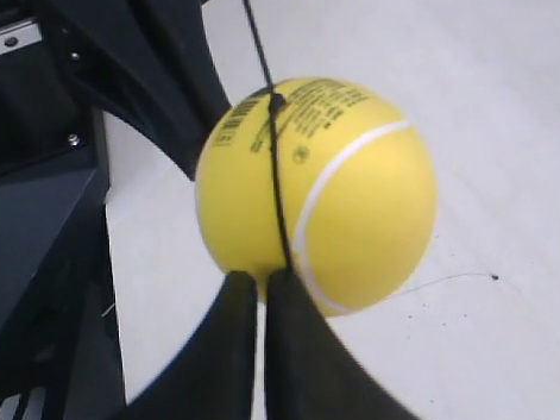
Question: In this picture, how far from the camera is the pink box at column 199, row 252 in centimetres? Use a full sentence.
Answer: I don't see the pink box anywhere in the frame.

Question: Where in the image do you see a ball, and how far from the camera (in centimetres)?
Answer: column 321, row 193, 10.9 centimetres

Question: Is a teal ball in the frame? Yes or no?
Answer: No

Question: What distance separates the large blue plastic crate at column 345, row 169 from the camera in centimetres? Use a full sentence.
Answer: I can't spot any large blue plastic crate.

Question: I want to know how far the point at column 144, row 314 is from the camera. (in centimetres) Use a full sentence.
Answer: The point at column 144, row 314 lies at roughly 34.5 centimetres from the camera.

